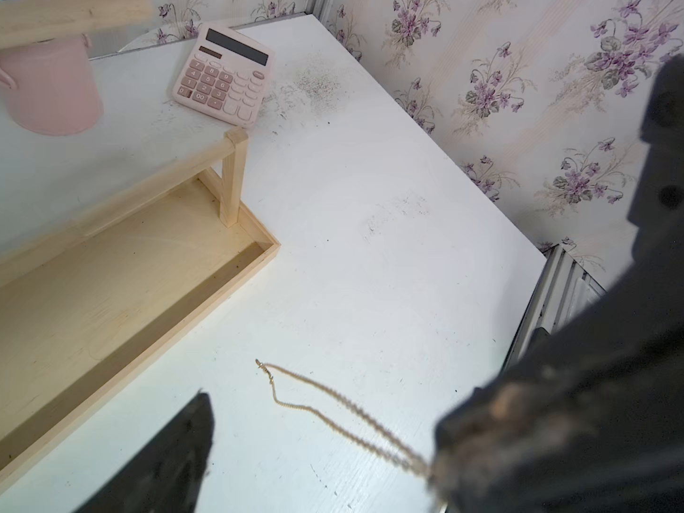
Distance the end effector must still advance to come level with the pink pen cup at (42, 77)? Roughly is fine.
About 11 inches, forward only.
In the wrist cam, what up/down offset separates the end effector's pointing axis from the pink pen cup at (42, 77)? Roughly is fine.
Approximately 3 inches up.
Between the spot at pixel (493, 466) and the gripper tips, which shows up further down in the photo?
The spot at pixel (493, 466) is further down in the photo.
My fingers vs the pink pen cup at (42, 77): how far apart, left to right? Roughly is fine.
Maybe 12 inches to the left.
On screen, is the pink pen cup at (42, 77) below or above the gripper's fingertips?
The pink pen cup at (42, 77) appears above the gripper's fingertips in the photo.
